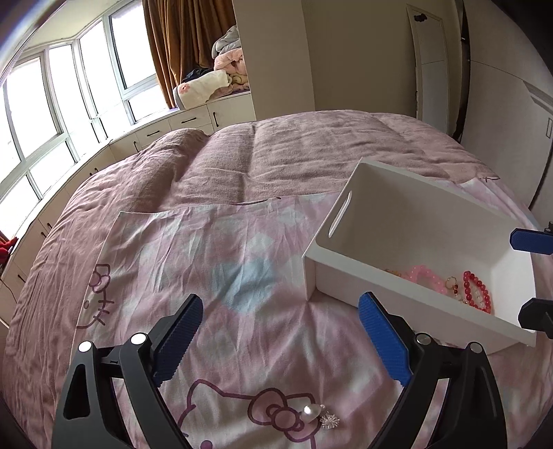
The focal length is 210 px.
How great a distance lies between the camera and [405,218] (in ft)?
0.923

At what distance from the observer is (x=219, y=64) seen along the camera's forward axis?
115.2 centimetres

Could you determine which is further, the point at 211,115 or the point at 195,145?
the point at 211,115

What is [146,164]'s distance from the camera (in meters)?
0.507

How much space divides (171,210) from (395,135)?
2.134ft

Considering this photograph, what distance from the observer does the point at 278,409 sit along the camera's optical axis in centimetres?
16.6

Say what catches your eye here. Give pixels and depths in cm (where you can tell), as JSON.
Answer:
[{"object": "small gold charm", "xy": [451, 282], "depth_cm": 22.5}, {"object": "pink Hello Kitty sheet", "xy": [214, 263], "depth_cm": 28.8}, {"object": "red bead bracelet", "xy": [479, 290]}, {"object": "white box", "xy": [346, 249]}, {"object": "mauve blanket", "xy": [311, 149], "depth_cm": 51.8}]

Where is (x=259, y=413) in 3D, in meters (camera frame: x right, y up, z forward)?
(-0.020, -0.177, 0.161)

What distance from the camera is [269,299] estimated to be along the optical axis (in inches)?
9.85

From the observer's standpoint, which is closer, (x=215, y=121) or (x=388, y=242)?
(x=388, y=242)

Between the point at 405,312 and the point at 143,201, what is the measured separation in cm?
50.3

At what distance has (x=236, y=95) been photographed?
51.06 inches

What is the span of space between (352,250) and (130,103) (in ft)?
8.964

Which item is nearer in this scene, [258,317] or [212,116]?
[258,317]

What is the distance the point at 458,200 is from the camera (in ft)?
0.667

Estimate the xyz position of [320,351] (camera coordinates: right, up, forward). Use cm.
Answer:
(4.6, -12.4, 20.7)

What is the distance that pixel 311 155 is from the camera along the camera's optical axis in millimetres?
495

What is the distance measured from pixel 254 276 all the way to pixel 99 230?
388 mm
